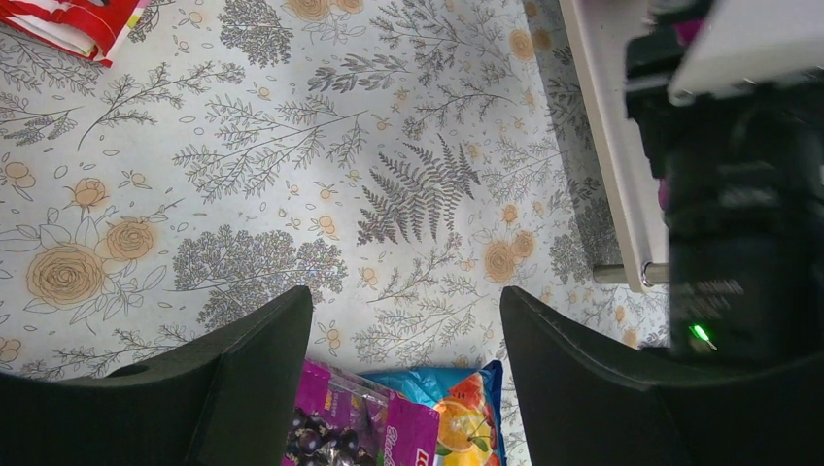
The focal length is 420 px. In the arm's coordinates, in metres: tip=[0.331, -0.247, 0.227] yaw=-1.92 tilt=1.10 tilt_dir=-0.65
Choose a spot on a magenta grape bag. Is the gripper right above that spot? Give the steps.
Magenta grape bag: pixel (356, 427)
Spot straight below the gripper: (273, 293)
Offset right in the picture ≈ 0.041 m
Offset up in the picture ≈ -0.088 m
Picture right, in the arm's axes = (cos(yaw), sin(yaw)) = (cos(-1.92), sin(-1.92)) = (-0.342, -0.940)
Picture up, in the arm's axes = (-sin(yaw), cos(yaw)) = (0.940, -0.342)
Move = offset right × picture right + offset up × picture up = 0.041 × (-0.342, -0.940) + (-0.088) × (0.940, -0.342) = (-0.097, -0.008) m
Goal = tip + move = (0.331, -0.247) + (-0.097, -0.008) = (0.234, -0.255) m
Length of the move = √((-0.097)² + (-0.008)²) = 0.097 m
Lined up (within 0.02 m)? 0.097 ≥ 0.02, so no
